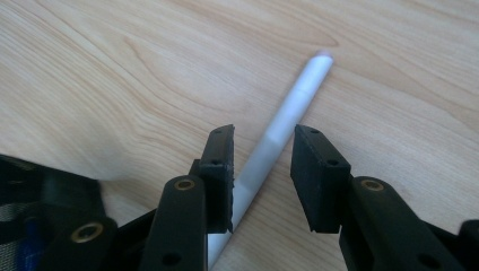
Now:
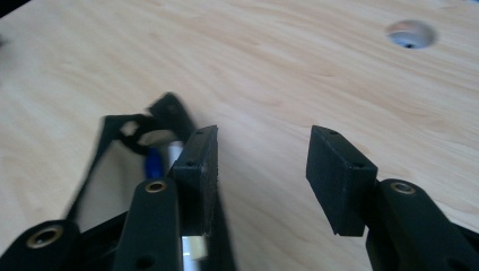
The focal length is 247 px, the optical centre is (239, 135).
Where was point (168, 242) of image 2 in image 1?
on the gripper
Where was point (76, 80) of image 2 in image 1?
out of view
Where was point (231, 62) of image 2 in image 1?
[157, 29]
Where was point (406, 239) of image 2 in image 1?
on the gripper
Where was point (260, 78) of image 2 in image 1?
[210, 58]
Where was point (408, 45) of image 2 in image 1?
out of view
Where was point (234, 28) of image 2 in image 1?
out of view
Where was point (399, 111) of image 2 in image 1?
[457, 108]
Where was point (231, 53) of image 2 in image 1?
[156, 11]
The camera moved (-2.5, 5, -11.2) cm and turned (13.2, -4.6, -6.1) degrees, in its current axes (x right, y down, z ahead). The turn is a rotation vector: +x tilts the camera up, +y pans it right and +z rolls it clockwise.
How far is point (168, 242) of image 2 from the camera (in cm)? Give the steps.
Same point in image 1: it moves with the camera, so can't triangulate
Depth by eye ≈ 5.2 cm
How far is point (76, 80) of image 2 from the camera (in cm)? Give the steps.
Same point in image 1: out of view, so can't triangulate
Depth by eye ≈ 31.0 cm
